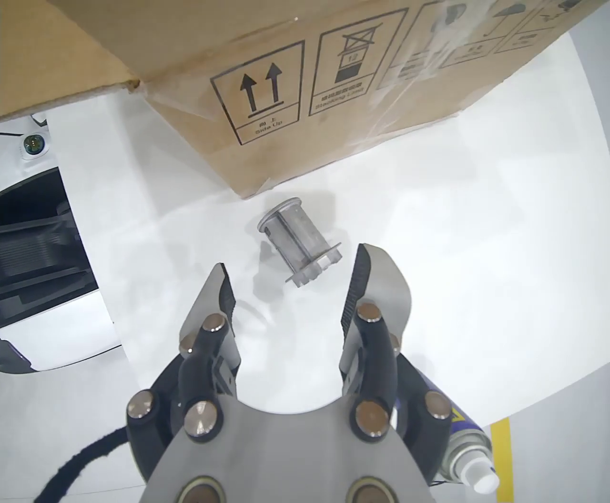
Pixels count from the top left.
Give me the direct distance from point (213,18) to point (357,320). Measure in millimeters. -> 98mm
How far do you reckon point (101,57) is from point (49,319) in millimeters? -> 684mm
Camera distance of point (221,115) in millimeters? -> 91mm
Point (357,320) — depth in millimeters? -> 84mm
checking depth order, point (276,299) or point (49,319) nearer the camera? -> point (276,299)
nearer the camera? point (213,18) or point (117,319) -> point (213,18)
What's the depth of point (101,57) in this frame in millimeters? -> 58mm
